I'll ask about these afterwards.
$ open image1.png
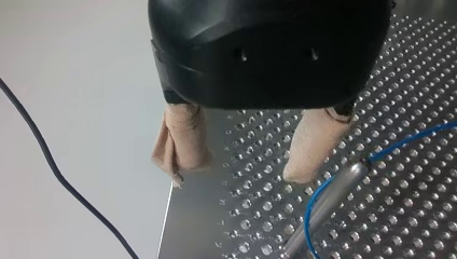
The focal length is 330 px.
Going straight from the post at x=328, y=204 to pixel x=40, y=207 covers 26 cm.
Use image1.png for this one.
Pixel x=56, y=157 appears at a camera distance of 33 cm.
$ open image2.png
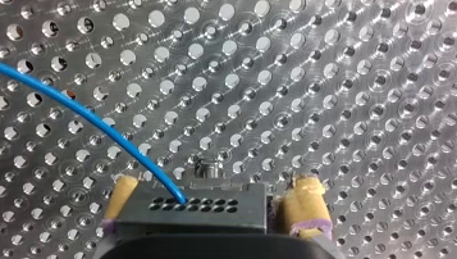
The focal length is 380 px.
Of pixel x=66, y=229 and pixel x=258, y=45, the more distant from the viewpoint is pixel x=66, y=229.
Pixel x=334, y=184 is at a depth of 29 cm.
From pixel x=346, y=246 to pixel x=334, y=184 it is 6 cm.
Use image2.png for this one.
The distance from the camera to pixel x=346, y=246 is 32 cm.
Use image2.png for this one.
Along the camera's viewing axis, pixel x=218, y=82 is 25 cm out.
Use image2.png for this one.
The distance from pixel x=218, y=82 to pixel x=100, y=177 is 11 cm.
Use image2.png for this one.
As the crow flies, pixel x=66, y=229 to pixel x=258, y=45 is 19 cm.
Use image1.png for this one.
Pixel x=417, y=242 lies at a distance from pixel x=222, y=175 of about 19 cm.
